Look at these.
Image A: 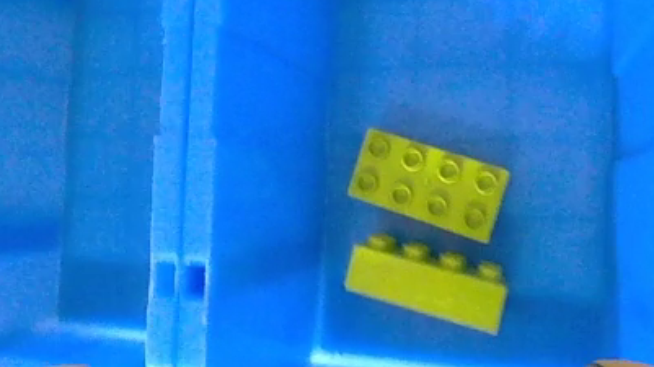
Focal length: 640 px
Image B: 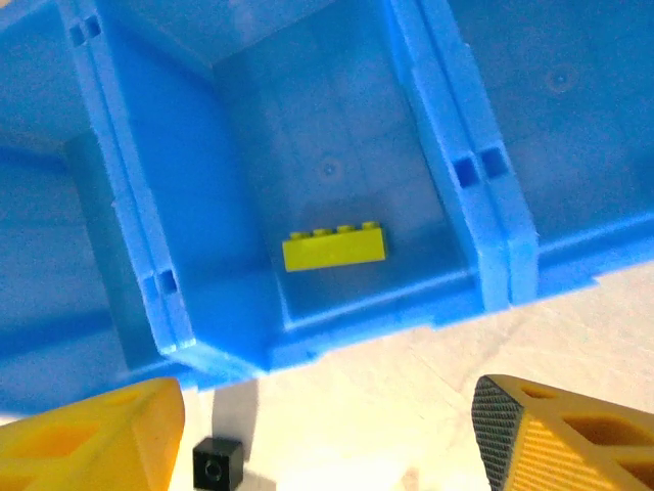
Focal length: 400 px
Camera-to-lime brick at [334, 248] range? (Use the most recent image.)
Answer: 252 mm
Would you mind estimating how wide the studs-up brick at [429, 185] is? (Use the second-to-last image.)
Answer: 32 mm
